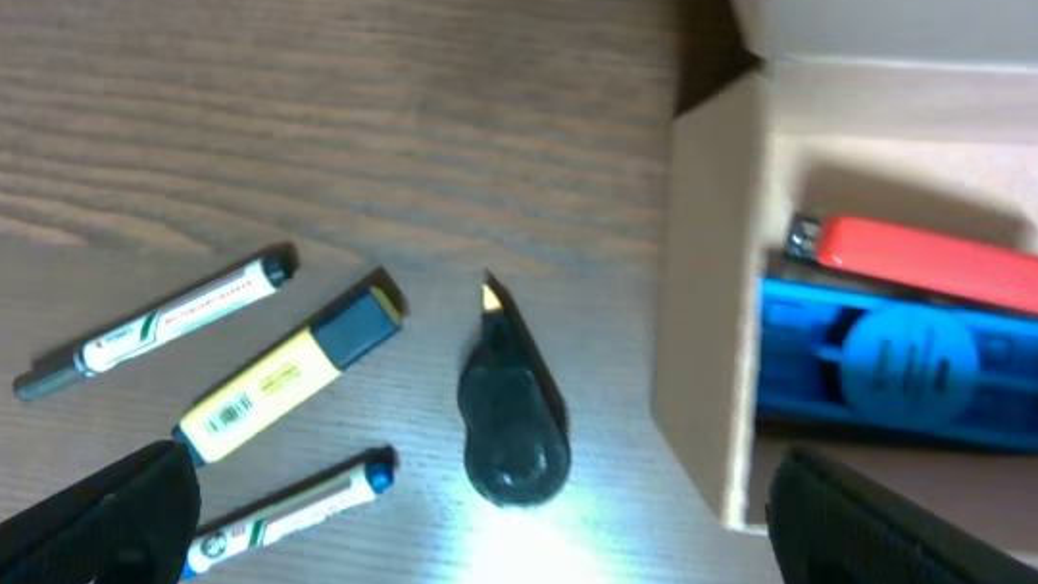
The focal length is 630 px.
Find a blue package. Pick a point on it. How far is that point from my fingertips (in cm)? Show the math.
Where the fingertips would meet: pixel (471, 477), depth: about 9.5 cm
Blue package: pixel (958, 373), depth: about 24.3 cm
Ahead = object depth - fingertip depth = 24.3 - 9.5 = 14.8 cm
Right of the fingertips: about 19.0 cm
Down from the fingertips: about 1.3 cm
Straight-line distance = sqrt(ahead^2 + right^2 + down^2) = sqrt(14.8^2 + 19.0^2 + 1.3^2) = 24.1 cm
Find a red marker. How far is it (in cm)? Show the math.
Position in the image: (954, 266)
Edge pixels: (923, 289), (936, 233)
Size in pixels = sqrt((936 - 923)^2 + (289 - 233)^2) = 57 px
Actual size: about 2.1 cm
Distance = focal length * actual size / size in pixels = 630 * 2.1 / 57 = 23.2 cm
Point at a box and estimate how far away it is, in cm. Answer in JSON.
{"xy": [906, 118], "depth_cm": 23.4}
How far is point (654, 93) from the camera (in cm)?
27.0
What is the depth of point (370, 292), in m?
0.266
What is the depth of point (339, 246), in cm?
28.3
